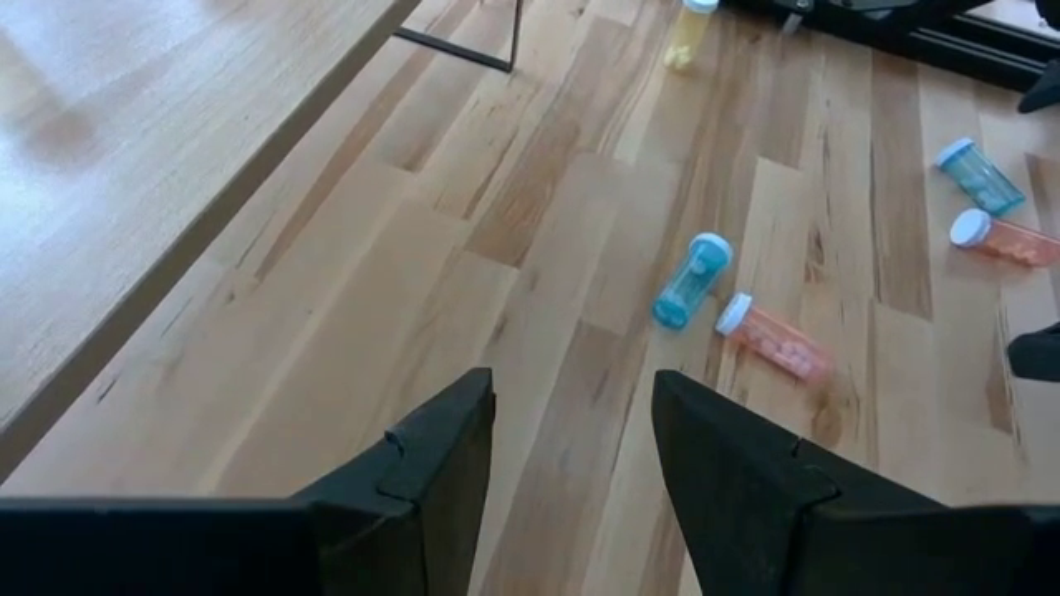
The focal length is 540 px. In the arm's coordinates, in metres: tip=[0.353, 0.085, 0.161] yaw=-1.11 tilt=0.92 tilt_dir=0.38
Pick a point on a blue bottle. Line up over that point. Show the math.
Blue bottle: at (691, 280)
Spot straight below the gripper: (516, 538)
Error right in the image: about 0.103 m
Error up in the image: about 0.145 m
Image right, in the arm's axes = (cos(yaw), sin(yaw)) = (cos(-1.11), sin(-1.11)) = (0.445, -0.896)
Image up, in the arm's axes = (-sin(yaw), cos(yaw)) = (0.896, 0.445)
Move = error right * image right + error up * image up = 0.103 * (0.445, -0.896) + 0.145 * (0.896, 0.445) = (0.176, -0.028) m
New position = tip + move = (0.353, 0.085) + (0.176, -0.028) = (0.529, 0.057) m
Length of the move = sqrt(0.176^2 + (-0.028)^2) = 0.178 m
Lined up before moving (within 0.02 m)? 0.178 >= 0.02, so no
